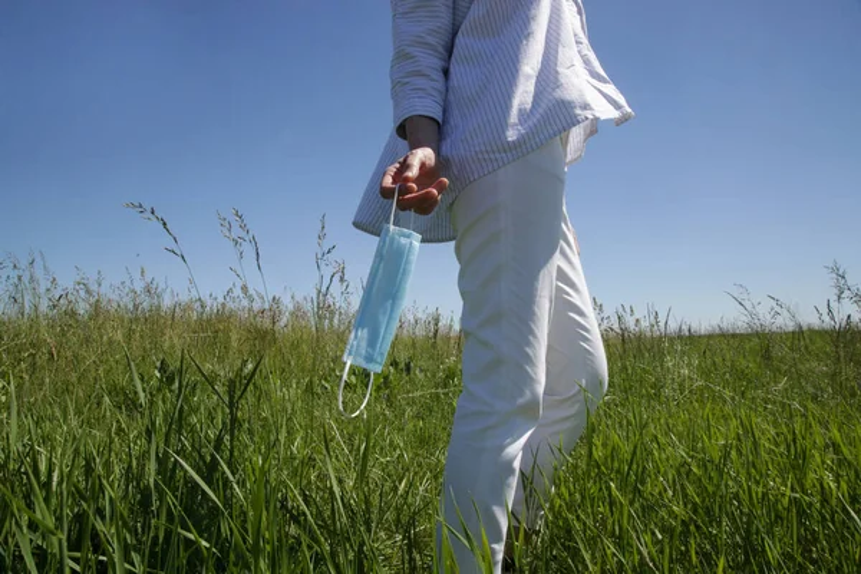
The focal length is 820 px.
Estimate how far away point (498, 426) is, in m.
0.917
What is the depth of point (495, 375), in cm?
92.9
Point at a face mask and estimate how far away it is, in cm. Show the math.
Pixel: (380, 304)
Edge pixels: (349, 416), (395, 190)
Size in the image = sqrt((395 - 349)**2 + (416 - 190)**2) = 231 px
Physical size ~ 26.4 cm
Depth = focal length * physical size / size in the image = 820 * 26.4 / 231 = 93.7 cm
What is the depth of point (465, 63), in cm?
102.3
